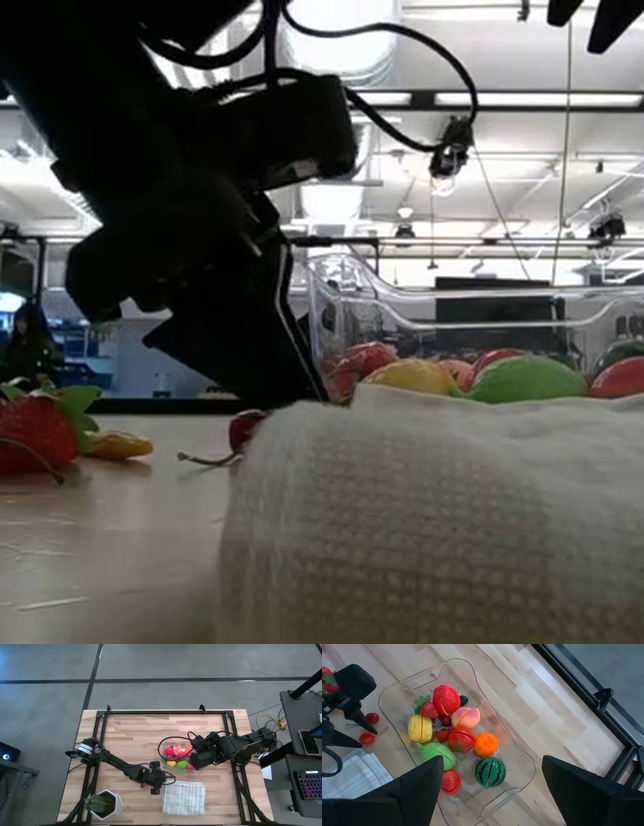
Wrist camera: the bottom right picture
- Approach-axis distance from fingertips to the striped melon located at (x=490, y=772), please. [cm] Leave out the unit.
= 16.5
